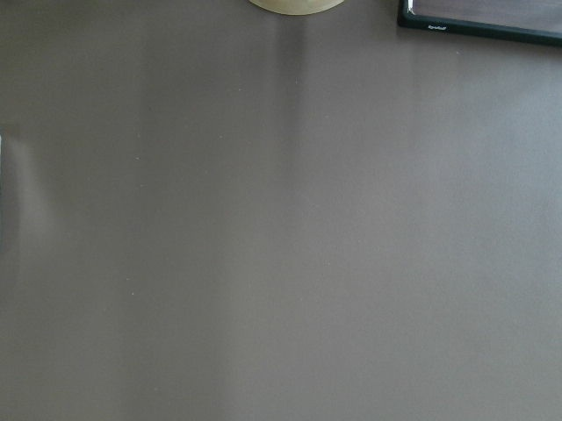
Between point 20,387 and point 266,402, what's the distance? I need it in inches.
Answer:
8.4 inches.
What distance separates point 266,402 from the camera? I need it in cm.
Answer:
35.5 centimeters.
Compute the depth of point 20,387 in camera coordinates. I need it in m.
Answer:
0.350 meters.
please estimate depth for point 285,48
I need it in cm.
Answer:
36.0 centimeters.
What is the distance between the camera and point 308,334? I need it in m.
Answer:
0.357 meters.
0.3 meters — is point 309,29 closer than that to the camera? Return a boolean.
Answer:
False
